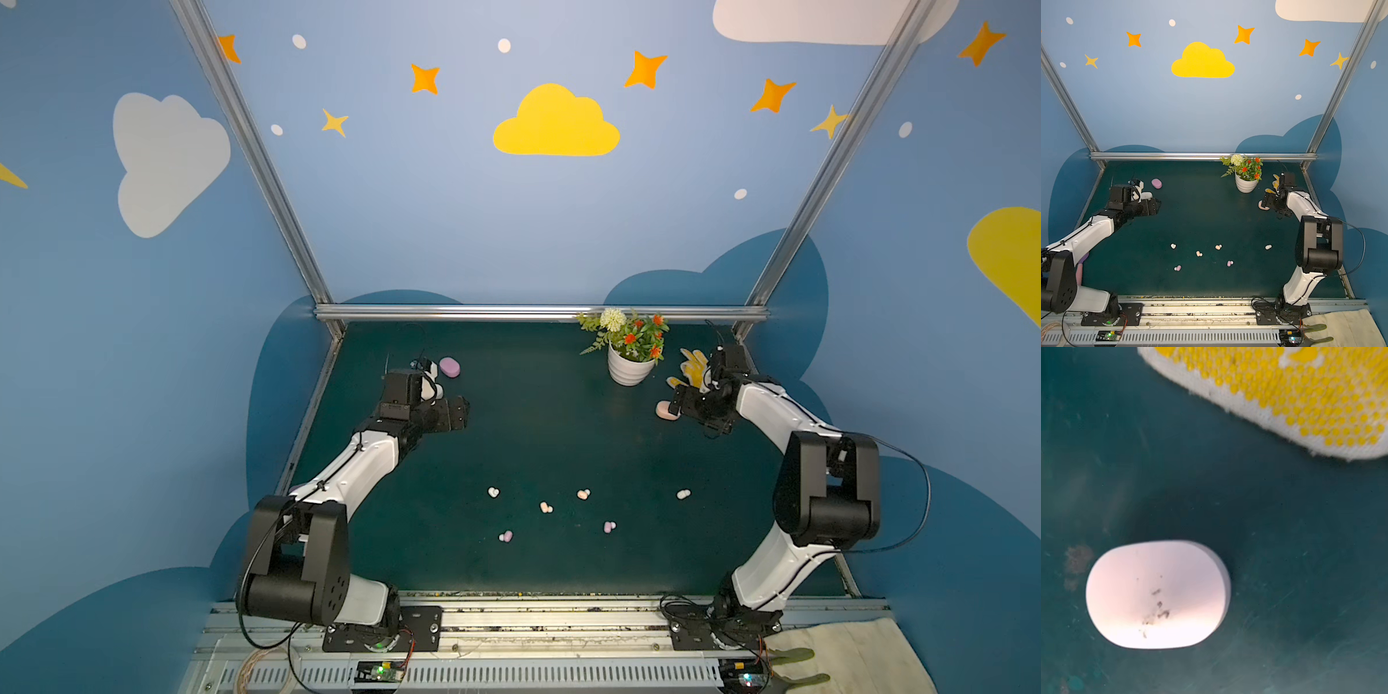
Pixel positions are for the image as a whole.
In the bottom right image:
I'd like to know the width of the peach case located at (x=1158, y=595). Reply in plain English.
About 4.0cm, judging by the image.
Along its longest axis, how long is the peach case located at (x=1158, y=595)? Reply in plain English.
Estimated 6.0cm.
